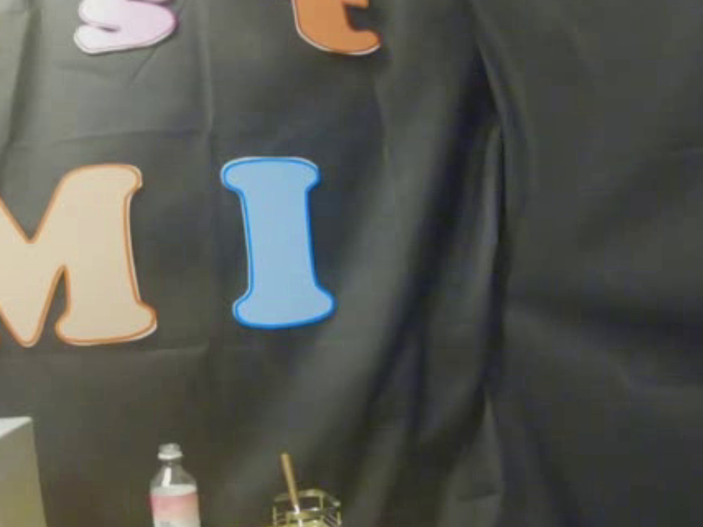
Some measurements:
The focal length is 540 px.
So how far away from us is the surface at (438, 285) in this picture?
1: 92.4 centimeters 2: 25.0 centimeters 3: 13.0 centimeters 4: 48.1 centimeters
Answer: 1: 92.4 centimeters
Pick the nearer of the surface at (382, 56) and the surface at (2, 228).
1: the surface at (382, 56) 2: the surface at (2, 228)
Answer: 2: the surface at (2, 228)
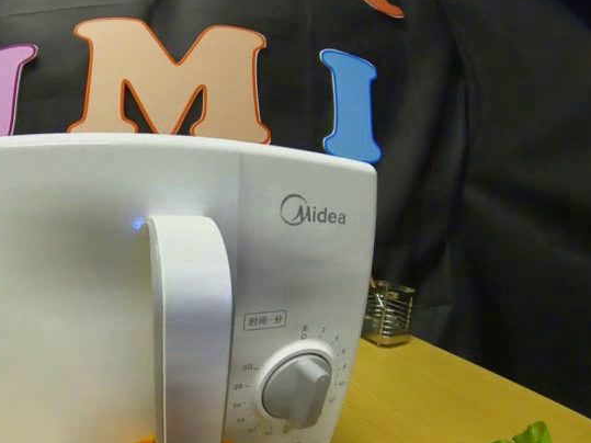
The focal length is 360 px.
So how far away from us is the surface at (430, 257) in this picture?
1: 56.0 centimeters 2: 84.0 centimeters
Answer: 2: 84.0 centimeters
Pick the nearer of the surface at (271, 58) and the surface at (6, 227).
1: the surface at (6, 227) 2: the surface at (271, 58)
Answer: 1: the surface at (6, 227)
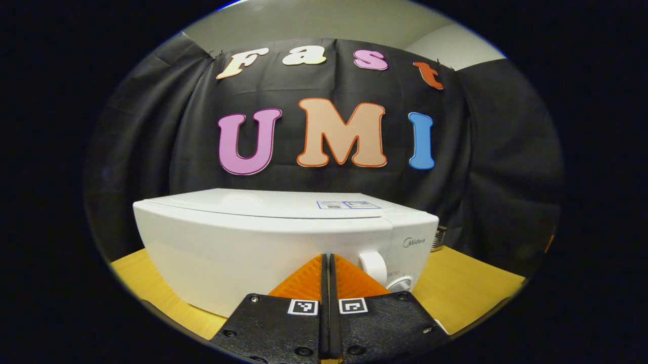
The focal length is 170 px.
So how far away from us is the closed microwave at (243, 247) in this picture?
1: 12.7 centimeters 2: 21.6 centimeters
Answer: 1: 12.7 centimeters
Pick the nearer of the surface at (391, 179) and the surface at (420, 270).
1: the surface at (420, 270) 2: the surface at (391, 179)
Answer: 1: the surface at (420, 270)
